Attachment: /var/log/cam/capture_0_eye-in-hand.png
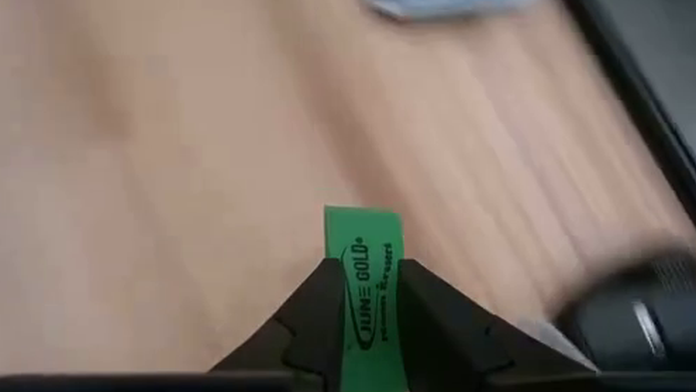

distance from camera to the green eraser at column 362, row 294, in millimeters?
Roughly 105mm
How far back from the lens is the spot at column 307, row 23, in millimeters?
Roughly 320mm
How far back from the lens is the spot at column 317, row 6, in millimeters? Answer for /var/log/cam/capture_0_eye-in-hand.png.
Roughly 328mm
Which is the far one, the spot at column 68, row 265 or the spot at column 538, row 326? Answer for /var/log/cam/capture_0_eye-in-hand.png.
The spot at column 538, row 326
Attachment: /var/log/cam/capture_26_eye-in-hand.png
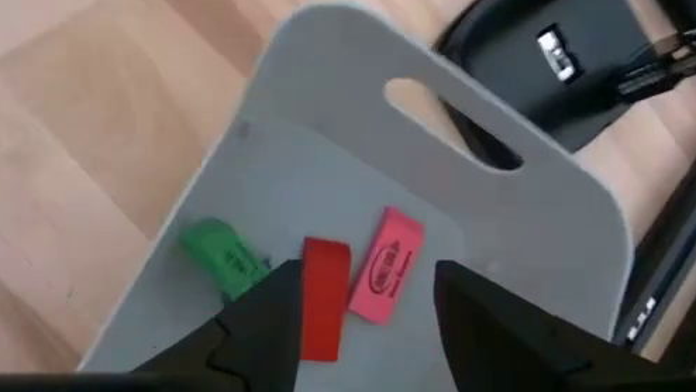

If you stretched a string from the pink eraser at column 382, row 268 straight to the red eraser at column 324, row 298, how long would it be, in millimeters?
Roughly 33mm
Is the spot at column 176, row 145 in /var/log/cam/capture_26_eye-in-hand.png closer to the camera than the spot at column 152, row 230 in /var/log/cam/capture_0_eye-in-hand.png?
Yep
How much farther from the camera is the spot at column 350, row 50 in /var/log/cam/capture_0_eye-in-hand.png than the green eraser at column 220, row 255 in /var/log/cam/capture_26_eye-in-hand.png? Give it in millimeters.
158mm
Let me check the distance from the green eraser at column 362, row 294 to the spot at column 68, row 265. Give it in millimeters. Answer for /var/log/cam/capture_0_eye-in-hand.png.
Roughly 187mm
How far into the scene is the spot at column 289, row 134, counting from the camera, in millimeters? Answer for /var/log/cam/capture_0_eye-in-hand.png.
Roughly 289mm
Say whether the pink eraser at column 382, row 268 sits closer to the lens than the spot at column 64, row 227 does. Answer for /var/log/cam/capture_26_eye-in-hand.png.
Nope
